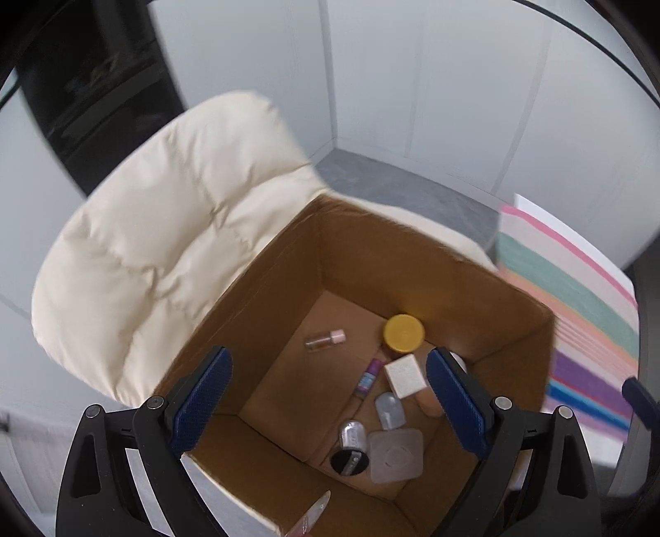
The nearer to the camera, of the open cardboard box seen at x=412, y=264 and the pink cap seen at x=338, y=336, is the open cardboard box.
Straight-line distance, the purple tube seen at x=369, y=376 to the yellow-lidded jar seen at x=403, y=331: 8.9 cm.
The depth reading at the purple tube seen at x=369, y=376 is 36.1 cm.
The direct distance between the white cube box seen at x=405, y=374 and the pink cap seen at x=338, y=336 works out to 12.2 cm.
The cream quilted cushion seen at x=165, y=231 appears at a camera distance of 30.0 cm.
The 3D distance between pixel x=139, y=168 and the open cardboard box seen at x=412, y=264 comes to 37.5 cm.
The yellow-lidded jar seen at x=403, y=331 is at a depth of 33.8 cm.
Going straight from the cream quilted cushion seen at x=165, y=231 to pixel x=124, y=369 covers 20.1 cm.
